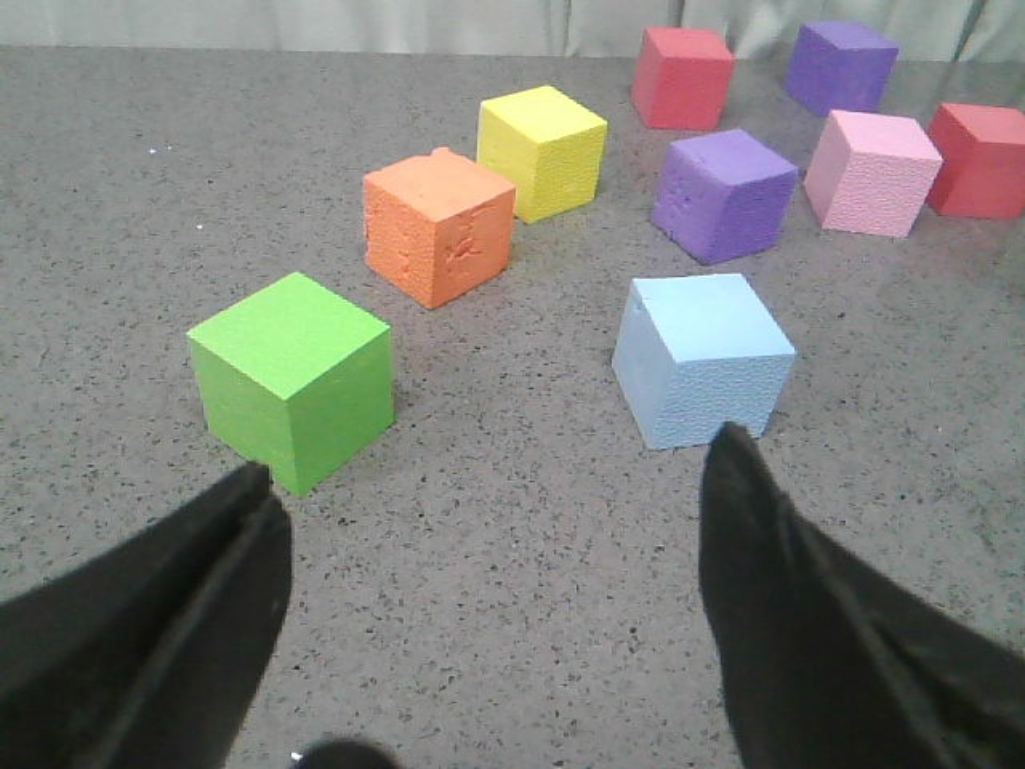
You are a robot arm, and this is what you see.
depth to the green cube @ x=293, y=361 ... 32.1 centimetres.
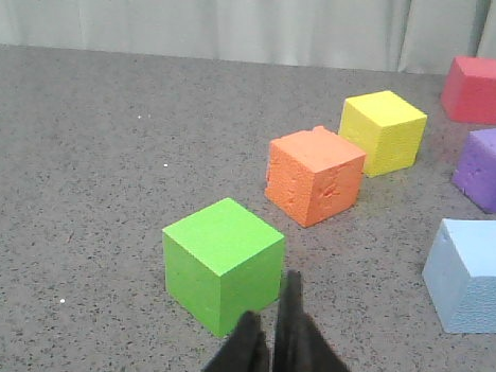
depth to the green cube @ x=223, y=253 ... 33.7 centimetres.
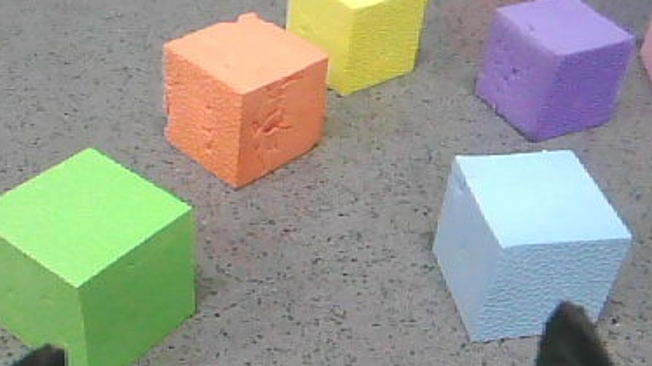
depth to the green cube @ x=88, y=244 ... 32.2 centimetres.
